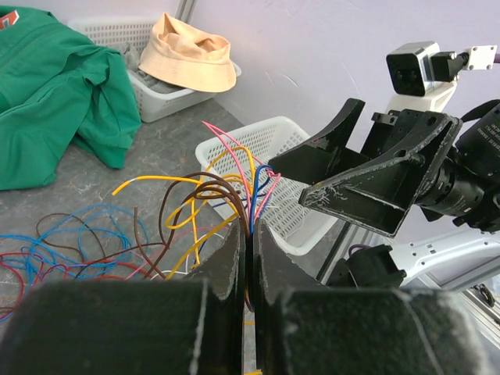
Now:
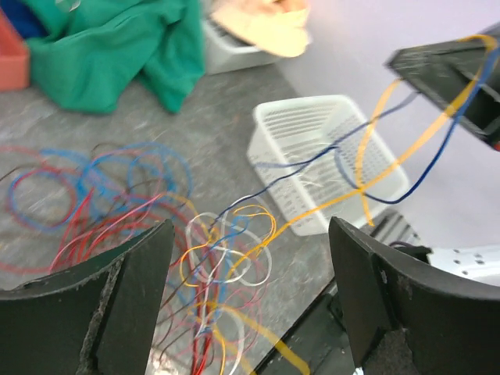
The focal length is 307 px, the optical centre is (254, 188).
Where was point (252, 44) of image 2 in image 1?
[184, 87]
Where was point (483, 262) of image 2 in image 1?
[434, 251]
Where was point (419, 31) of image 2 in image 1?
[335, 47]
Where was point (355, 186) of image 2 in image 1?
hidden
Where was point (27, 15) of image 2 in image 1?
out of view
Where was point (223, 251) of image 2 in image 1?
hidden
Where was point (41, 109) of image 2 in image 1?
out of view
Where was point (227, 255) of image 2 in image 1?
hidden
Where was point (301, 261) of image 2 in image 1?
hidden
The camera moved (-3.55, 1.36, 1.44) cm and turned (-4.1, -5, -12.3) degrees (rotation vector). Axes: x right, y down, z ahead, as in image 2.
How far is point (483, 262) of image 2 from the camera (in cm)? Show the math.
Same point in image 1: (434, 251)
Lens distortion: small
With the camera's turn undone = (434, 251) rotated by (4.1, 5, 12.3) degrees = (452, 272)
Shift in x = 452 - 483 = -31 px
Pixels from centre = 452 - 254 = 198 px
Depth = (focal length × move right - pixels from centre × move ahead) / shift = (307 × (-3.55) - 198 × 1.44) / (-31) = (-1089.85 - 285.12) / (-31) = -1374.97 / (-31) = 44.4 cm
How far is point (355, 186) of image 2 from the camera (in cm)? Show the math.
Same point in image 1: hidden, so can't triangulate
Estimated depth ≈ 73.4 cm
